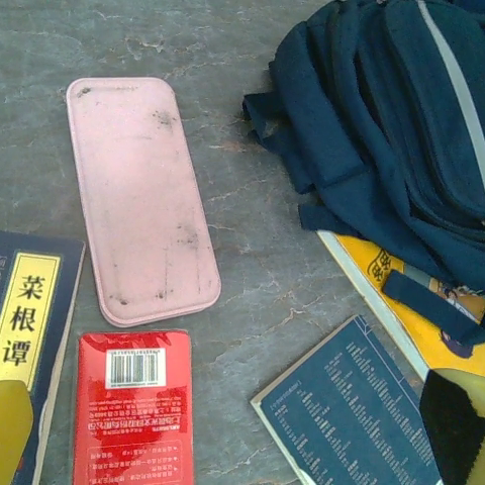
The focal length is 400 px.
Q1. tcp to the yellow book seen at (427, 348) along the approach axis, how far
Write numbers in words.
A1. Two hundred thirteen millimetres.

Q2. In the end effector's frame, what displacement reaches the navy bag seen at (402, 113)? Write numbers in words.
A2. Right by one hundred fifty-three millimetres / up by twenty-four millimetres / forward by two hundred eighty-nine millimetres.

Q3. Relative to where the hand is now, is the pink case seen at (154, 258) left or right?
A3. Left.

